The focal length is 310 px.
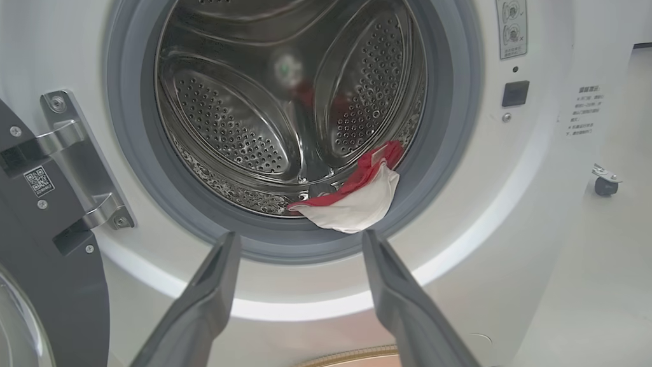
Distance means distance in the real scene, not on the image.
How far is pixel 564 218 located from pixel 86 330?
0.473m

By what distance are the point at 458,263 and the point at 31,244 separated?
0.397 m

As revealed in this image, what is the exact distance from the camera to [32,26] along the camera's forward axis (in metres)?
0.207

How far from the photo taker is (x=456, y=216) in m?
0.337

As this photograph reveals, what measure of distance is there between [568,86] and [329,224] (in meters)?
0.240

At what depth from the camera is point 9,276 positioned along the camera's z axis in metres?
0.182

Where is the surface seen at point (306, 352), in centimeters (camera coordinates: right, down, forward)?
(-2.5, 22.8, 40.0)

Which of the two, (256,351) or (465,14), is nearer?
(465,14)

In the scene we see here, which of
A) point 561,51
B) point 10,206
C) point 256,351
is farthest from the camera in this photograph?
point 256,351

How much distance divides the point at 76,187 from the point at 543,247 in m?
0.483

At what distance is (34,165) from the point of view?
0.211 m

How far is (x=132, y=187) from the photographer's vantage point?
0.284 m

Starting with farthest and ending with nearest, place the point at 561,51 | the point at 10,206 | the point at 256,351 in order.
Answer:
the point at 256,351
the point at 561,51
the point at 10,206

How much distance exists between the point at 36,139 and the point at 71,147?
36 mm

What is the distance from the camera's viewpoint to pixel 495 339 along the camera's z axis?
44.6 centimetres

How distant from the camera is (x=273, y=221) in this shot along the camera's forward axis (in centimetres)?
33.3

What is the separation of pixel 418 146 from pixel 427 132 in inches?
0.65

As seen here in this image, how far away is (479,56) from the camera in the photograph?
0.268 meters

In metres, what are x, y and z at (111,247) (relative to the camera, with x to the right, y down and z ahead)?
(-0.219, 0.066, 0.292)

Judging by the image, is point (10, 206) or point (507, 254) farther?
point (507, 254)

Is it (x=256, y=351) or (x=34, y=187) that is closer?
(x=34, y=187)

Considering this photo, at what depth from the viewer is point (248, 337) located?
0.373m

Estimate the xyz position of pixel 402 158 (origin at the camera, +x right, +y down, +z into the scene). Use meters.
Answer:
(0.079, -0.025, 0.336)
